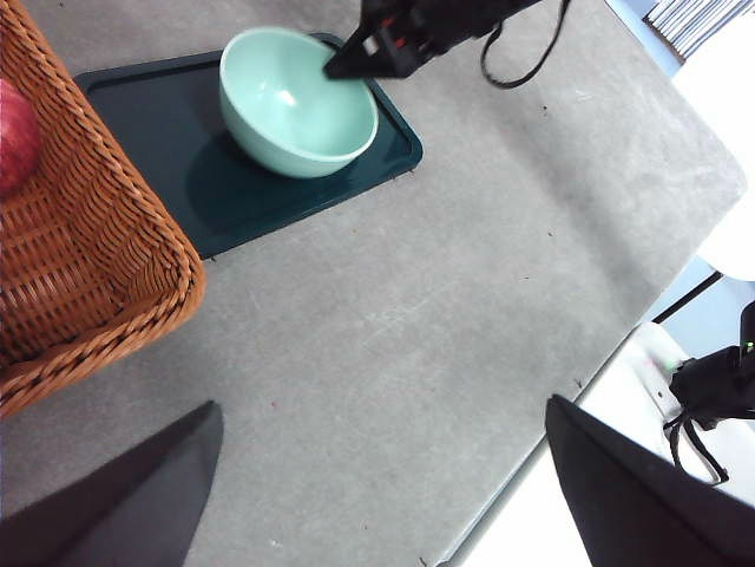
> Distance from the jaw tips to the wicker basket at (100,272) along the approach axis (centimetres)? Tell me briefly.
Around 20.7 centimetres forward.
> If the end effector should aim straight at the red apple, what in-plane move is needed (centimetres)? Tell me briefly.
Translate 19.4 centimetres left and 4.8 centimetres up.
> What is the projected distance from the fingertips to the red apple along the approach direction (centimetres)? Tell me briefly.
It's 18.8 centimetres.
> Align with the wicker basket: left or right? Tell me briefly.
Going by the photo, left.
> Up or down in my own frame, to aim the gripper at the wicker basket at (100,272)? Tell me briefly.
The gripper should go down.
